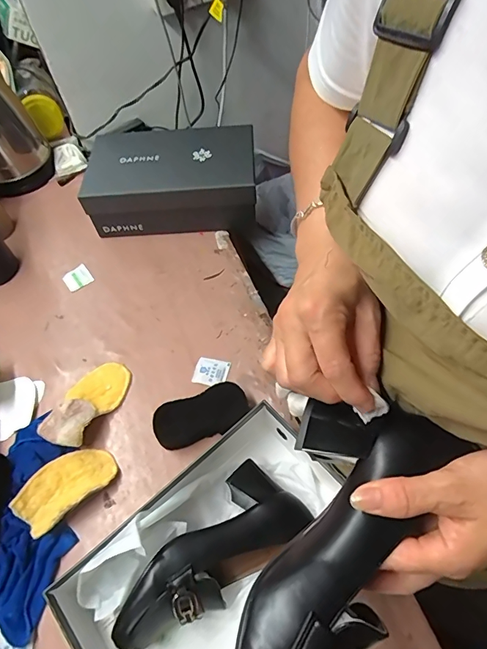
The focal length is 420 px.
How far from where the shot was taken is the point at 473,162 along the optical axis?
0.648 feet

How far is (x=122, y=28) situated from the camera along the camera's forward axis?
3.373ft

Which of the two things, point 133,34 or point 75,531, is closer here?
point 75,531

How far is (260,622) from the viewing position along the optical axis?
9.53 inches

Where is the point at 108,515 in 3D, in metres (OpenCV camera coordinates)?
(-0.172, 0.243, 0.531)

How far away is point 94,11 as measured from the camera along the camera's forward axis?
0.935 m

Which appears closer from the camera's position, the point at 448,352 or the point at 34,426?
the point at 448,352

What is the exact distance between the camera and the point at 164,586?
41.9 cm

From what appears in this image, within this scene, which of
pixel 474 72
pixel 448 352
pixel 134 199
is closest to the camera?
pixel 474 72

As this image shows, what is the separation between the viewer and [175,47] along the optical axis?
2.604ft

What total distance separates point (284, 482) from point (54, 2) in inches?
36.49

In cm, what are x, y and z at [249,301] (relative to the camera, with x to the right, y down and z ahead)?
(0.9, -3.9, 69.3)

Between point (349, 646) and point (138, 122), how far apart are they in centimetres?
96.3

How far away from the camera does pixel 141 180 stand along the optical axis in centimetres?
72.4

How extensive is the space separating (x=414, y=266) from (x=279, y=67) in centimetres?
90.0

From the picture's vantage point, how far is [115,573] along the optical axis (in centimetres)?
44.9

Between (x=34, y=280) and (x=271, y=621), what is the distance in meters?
0.680

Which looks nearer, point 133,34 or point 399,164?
point 399,164

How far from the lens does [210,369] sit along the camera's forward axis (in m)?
0.627

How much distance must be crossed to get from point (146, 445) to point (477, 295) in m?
0.482

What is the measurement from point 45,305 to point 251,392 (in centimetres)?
38.4

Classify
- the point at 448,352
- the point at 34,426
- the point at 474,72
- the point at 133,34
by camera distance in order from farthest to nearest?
the point at 133,34, the point at 34,426, the point at 448,352, the point at 474,72

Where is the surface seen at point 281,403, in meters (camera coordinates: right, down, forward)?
(0.053, 0.112, 0.591)
